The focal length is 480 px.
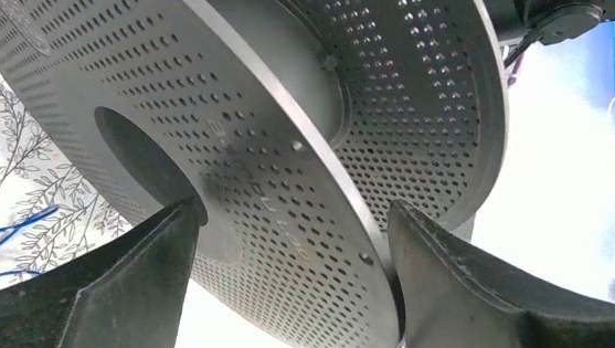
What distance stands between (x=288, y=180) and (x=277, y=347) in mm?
244

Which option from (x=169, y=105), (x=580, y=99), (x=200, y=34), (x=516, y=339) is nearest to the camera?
(x=516, y=339)

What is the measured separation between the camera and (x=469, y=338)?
8.3 centimetres

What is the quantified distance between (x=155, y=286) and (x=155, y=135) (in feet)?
0.141

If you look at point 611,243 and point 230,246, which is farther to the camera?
point 611,243

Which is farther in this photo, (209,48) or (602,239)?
(602,239)

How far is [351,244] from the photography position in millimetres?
108

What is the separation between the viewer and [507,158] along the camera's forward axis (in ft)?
1.609

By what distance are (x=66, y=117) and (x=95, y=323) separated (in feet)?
0.365

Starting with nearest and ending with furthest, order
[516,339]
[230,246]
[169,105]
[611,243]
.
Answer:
[516,339] < [169,105] < [230,246] < [611,243]

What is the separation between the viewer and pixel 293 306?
15.4cm

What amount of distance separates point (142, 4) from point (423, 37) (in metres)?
0.111

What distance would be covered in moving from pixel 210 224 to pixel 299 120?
0.073m

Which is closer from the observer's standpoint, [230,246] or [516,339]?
[516,339]

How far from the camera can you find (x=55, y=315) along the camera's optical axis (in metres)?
0.066

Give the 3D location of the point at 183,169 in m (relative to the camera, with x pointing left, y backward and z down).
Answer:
(0.035, -0.133, -0.001)

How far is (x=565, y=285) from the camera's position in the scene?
56.5cm

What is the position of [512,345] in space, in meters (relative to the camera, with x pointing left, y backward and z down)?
(-0.028, -0.066, 0.023)

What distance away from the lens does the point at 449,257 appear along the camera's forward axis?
0.098m

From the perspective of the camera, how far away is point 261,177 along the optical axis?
0.111 metres

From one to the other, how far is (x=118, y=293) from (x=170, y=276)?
0.113ft

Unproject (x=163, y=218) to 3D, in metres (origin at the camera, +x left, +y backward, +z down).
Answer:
(0.037, -0.123, 0.011)

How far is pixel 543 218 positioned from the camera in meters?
0.536
